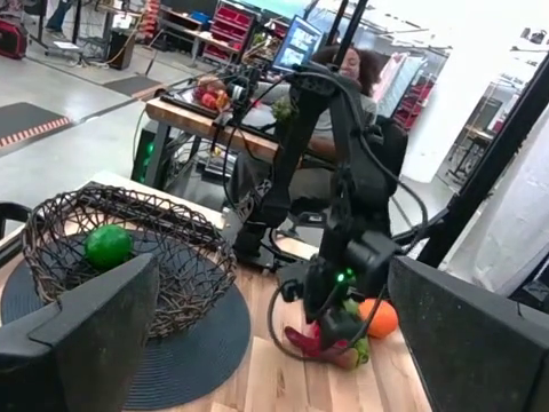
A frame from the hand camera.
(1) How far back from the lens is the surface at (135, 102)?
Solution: 446.7 centimetres.
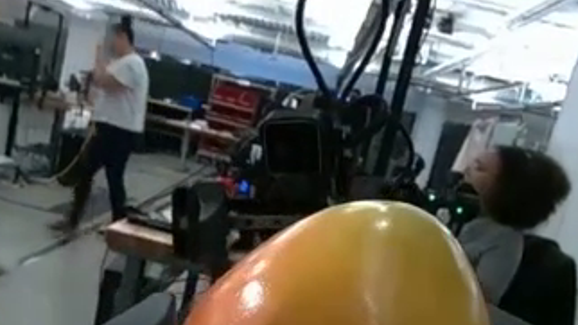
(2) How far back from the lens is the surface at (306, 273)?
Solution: 7.9 centimetres.
